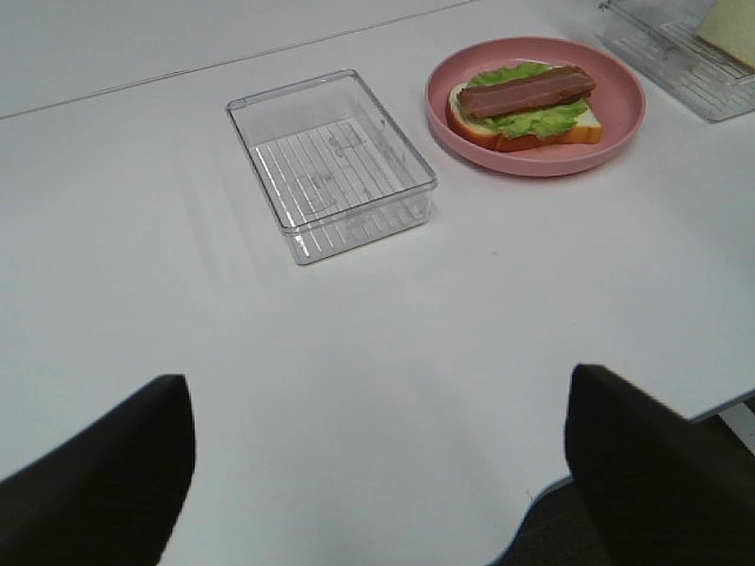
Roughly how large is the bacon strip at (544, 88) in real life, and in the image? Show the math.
True size ≈ 13.2 cm
Edges: (461, 106), (592, 79)
Size in pixels = √((592 − 461)² + (106 − 79)²) = 134 px
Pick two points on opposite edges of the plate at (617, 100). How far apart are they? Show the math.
True size ≈ 20.4 cm
Edges: (426, 106), (644, 106)
Size in pixels = 644 − 426 = 218 px
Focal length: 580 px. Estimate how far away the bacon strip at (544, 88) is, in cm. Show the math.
Distance = focal length × true size ÷ size in pixels = 580 × 13.2 ÷ 134 = 57.1 cm
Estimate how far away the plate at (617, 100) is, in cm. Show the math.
Distance = focal length × true size ÷ size in pixels = 580 × 20.4 ÷ 218 = 54.3 cm
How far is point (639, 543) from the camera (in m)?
0.093
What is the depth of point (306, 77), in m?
0.666
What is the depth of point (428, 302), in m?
0.446
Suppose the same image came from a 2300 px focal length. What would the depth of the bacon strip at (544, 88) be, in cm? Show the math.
Distance = focal length × true size ÷ size in pixels = 2300 × 13.2 ÷ 134 = 226.6 cm
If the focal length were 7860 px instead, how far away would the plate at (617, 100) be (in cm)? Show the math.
Distance = focal length × true size ÷ size in pixels = 7860 × 20.4 ÷ 218 = 735.5 cm
